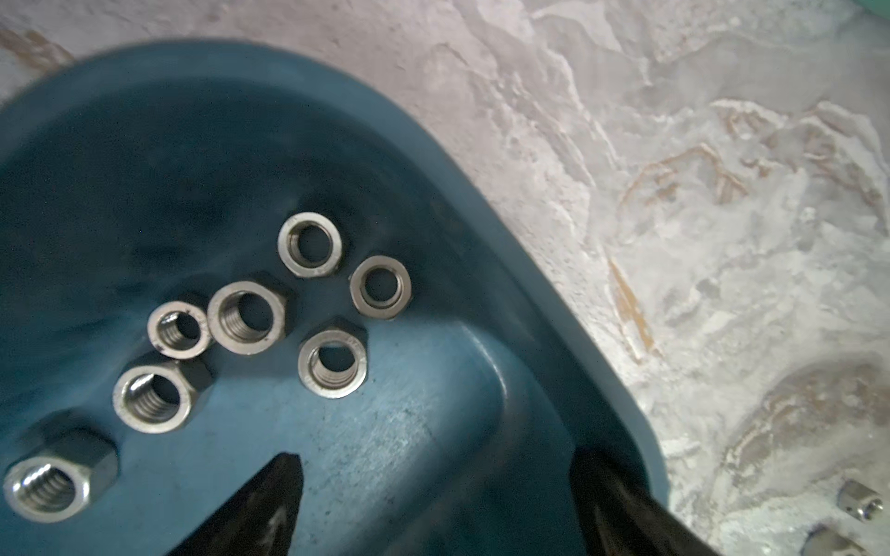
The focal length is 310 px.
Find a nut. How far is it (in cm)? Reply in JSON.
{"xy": [159, 396], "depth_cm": 11.5}
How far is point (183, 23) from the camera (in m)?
0.097
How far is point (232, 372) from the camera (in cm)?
11.8
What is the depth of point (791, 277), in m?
0.152
